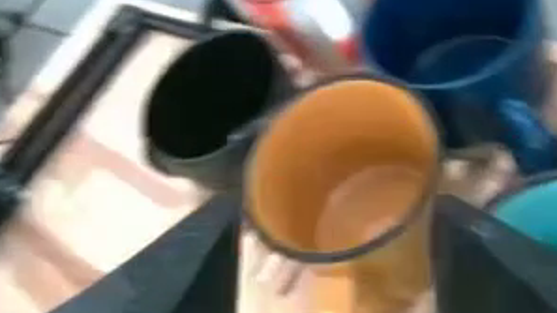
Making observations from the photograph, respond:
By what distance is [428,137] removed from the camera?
290 mm

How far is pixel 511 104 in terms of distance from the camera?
0.294 m

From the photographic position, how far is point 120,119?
21.74 inches

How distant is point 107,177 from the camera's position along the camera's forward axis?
51.8cm

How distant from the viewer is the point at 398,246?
27.6 cm

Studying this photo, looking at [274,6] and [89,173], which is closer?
[274,6]

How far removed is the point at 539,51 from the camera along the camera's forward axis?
302 millimetres

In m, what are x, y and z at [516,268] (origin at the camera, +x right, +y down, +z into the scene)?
(0.029, 0.014, 0.075)

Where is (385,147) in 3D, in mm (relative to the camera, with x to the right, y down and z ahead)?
(58, -6, 332)

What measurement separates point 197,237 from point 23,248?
480mm

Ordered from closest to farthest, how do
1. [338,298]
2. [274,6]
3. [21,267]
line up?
1. [338,298]
2. [274,6]
3. [21,267]

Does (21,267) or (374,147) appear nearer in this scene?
(374,147)

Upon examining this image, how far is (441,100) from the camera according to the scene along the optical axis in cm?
31.1

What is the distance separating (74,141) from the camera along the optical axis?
56.5 cm

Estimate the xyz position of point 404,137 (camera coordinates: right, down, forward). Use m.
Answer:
(0.065, -0.010, 0.315)

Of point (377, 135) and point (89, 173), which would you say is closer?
point (377, 135)

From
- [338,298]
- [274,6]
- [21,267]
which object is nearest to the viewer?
[338,298]

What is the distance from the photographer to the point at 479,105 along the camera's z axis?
309 mm

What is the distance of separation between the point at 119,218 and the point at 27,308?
98 mm

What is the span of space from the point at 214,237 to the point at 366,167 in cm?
26.4

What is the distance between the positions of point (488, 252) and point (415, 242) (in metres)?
0.207

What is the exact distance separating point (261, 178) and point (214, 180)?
0.054 metres

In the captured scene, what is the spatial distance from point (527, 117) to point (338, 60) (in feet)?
0.412
